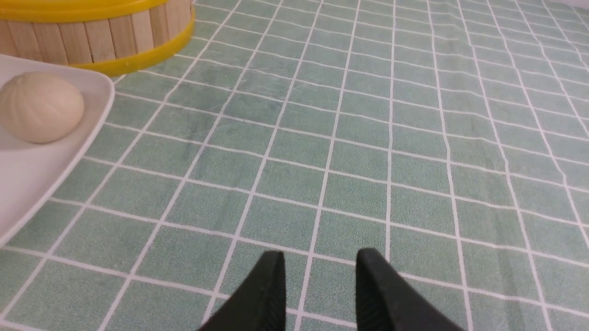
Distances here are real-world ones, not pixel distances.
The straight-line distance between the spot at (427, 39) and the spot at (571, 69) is 17 centimeters.
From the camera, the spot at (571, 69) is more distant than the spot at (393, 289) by 41 centimeters.
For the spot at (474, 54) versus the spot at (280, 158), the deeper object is the spot at (474, 54).
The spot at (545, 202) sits 33 centimeters from the camera.
